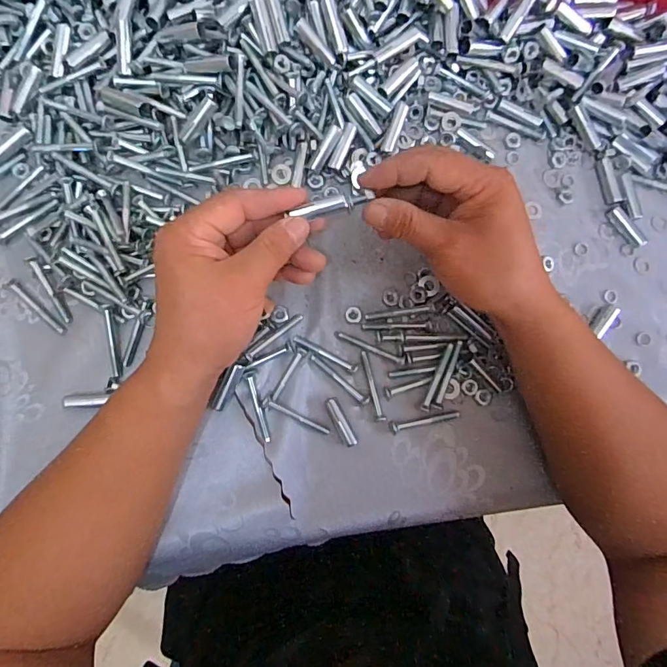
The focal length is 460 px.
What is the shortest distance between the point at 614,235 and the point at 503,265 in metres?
0.184

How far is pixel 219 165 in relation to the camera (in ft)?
1.208

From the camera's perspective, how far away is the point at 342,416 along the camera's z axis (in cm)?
35.2

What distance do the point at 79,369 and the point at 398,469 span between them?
258 mm

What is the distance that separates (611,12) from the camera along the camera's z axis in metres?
0.381

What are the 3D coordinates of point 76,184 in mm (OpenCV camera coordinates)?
(-196, -114, 350)

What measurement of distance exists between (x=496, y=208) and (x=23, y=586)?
0.353 meters

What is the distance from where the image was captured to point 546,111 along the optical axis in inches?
15.50

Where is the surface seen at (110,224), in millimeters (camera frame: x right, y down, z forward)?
(-167, -81, 343)

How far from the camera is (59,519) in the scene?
0.272m

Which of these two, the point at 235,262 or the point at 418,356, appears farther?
the point at 418,356

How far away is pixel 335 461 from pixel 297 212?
7.46 inches

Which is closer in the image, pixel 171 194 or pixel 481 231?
pixel 481 231

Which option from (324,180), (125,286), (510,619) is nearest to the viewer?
(125,286)

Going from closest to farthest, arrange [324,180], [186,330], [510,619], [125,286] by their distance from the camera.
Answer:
[186,330] < [125,286] < [324,180] < [510,619]

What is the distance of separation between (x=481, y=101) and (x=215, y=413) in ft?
1.116

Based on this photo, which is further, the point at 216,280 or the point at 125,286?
the point at 125,286

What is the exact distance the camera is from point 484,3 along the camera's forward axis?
1.204ft

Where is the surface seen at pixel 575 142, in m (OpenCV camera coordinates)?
(0.207, -0.164, 0.393)

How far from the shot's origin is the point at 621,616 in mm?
332

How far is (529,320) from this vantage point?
0.969 ft

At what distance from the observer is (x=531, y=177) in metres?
0.394

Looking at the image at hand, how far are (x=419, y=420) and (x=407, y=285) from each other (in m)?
0.109
